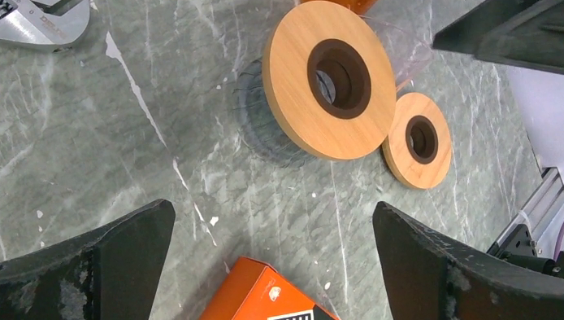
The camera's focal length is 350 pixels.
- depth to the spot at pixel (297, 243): 35.0 centimetres.
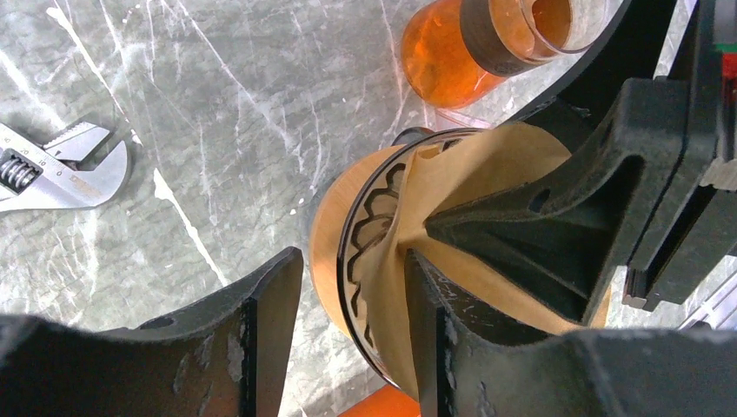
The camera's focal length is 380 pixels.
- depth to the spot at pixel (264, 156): 28.1 centimetres.
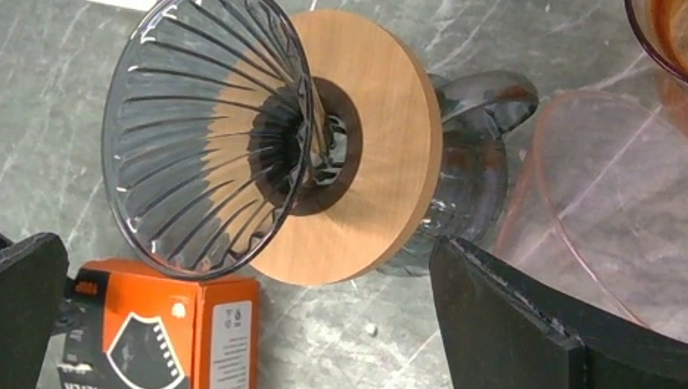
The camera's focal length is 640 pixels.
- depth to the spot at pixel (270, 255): 28.6 centimetres.
